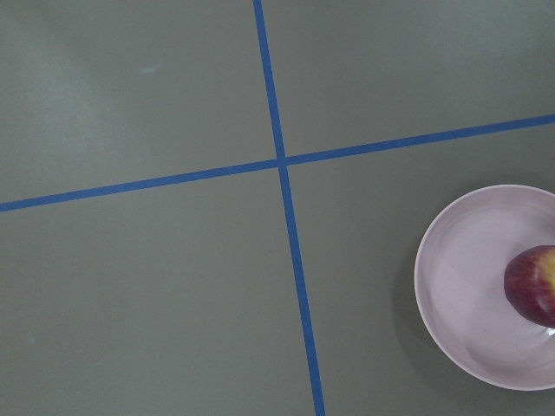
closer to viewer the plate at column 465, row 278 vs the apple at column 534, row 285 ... The apple
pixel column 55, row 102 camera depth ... 19.6 in
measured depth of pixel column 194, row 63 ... 19.4 in
